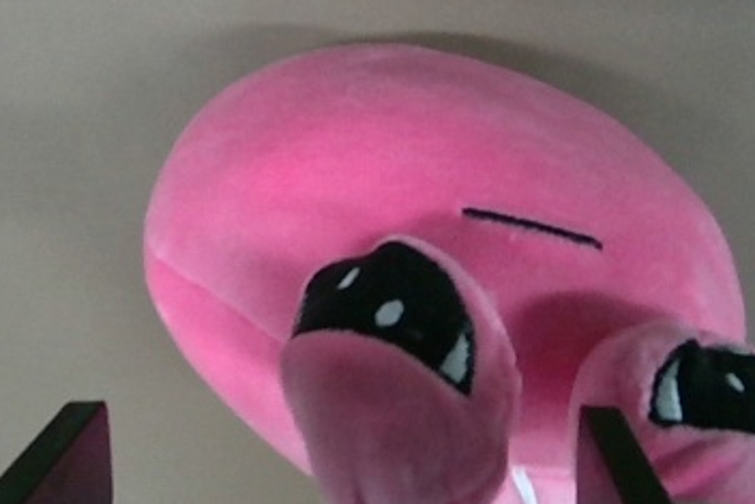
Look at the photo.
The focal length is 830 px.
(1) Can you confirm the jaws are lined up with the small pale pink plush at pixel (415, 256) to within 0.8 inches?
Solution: No
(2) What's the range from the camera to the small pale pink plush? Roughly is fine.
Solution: The depth is 6 inches.
